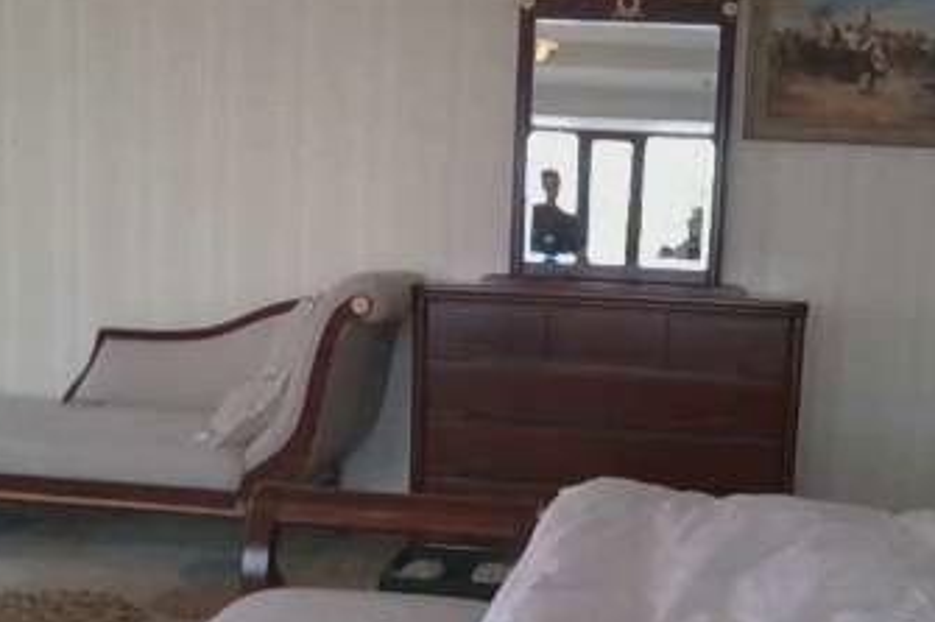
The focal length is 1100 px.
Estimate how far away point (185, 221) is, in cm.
368.9
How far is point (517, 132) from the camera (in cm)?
356.4
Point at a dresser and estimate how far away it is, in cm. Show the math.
Pixel: (554, 383)
Endpoints: (416, 384), (795, 393)
Span in pixels = sqrt((795 - 416)**2 + (393 - 384)**2) = 379 px
Actual span ~ 111.1 cm
Depth = focal length * actual span / span in pixels = 1100 * 111.1 / 379 = 322.5 cm
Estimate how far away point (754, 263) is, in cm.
363.5
